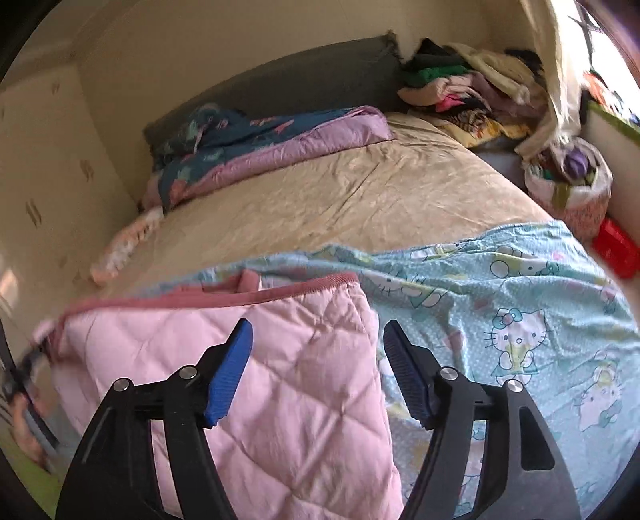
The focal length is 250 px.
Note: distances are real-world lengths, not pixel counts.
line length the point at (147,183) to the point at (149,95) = 0.94 m
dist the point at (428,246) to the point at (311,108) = 1.48 m
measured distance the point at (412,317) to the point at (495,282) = 0.13 m
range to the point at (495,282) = 0.28 m
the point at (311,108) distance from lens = 1.45 m
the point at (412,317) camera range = 0.32 m
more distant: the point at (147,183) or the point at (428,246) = The point at (147,183)
